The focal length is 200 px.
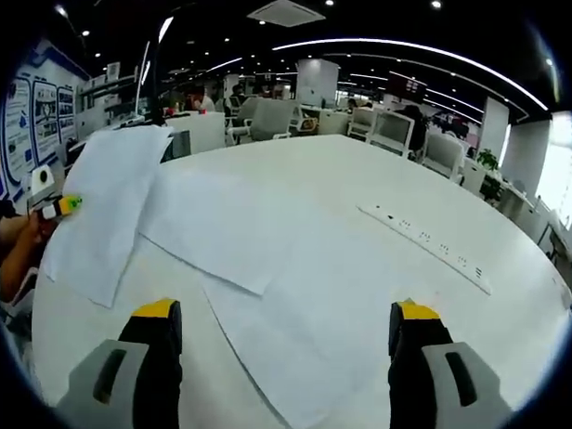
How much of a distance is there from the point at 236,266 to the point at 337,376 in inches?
5.80

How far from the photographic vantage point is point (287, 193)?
1.121ft

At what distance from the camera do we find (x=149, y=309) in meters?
0.07

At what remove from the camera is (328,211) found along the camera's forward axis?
0.989 ft

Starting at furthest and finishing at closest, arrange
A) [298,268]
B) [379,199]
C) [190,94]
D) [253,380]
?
[190,94]
[379,199]
[298,268]
[253,380]

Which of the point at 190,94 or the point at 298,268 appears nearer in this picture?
the point at 298,268

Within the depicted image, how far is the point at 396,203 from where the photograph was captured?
0.35m

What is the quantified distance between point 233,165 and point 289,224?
251 mm

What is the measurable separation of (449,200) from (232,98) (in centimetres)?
456.3

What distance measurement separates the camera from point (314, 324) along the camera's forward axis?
0.487 ft

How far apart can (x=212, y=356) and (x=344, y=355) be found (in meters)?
0.10

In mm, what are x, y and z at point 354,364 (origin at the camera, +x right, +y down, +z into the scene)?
(55, 120, 115)

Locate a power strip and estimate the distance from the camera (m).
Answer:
(428, 240), 0.253 m

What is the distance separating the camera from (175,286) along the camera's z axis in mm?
165

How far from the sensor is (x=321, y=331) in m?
0.14

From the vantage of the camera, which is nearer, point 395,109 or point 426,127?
point 426,127

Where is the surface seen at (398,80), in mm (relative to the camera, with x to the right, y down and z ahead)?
(1496, -1788, 1809)

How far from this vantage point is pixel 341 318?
0.502 ft
